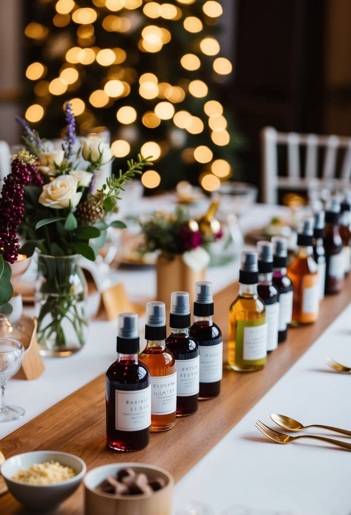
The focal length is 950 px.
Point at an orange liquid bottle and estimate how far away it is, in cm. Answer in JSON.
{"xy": [305, 278], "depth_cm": 127.5}
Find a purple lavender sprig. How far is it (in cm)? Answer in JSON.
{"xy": [69, 131], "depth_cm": 109.5}
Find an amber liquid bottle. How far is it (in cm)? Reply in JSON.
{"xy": [128, 391], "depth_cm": 92.3}
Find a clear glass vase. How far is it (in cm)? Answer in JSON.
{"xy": [60, 305], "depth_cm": 115.9}
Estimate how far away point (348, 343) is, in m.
1.249
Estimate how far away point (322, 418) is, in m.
1.027
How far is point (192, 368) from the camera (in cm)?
99.7
